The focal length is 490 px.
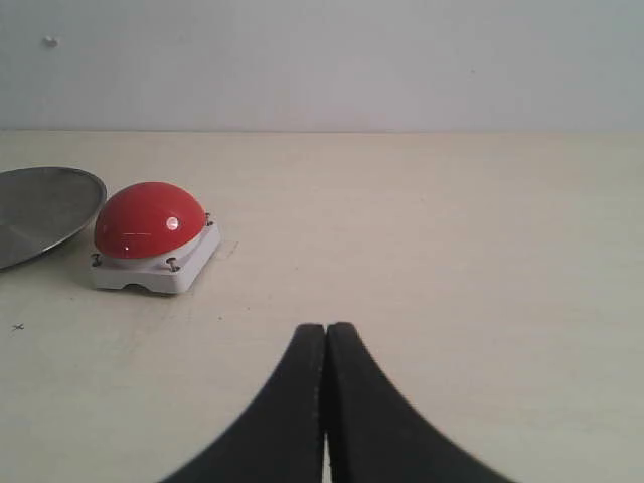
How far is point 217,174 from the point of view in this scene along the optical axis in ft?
1.951

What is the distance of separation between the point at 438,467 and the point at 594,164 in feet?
1.993

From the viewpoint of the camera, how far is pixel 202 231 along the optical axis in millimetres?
437

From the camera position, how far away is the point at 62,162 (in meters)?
0.642

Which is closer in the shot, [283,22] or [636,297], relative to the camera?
[636,297]

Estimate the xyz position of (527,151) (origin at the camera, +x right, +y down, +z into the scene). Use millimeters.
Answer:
(255, -87, 615)

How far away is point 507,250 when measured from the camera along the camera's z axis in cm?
44.7

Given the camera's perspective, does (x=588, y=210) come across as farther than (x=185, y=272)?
Yes

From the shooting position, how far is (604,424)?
298 millimetres

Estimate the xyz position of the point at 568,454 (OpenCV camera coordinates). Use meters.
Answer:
(0.140, 0.131, 0.283)

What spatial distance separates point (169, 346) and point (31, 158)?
43.4cm

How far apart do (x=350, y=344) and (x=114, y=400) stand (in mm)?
279

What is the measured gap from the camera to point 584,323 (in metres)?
0.369

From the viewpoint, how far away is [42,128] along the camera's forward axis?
0.745 m

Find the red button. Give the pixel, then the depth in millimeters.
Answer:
(149, 221), 397 millimeters

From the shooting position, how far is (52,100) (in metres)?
0.719

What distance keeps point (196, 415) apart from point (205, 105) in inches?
18.89

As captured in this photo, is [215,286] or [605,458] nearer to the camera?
[605,458]
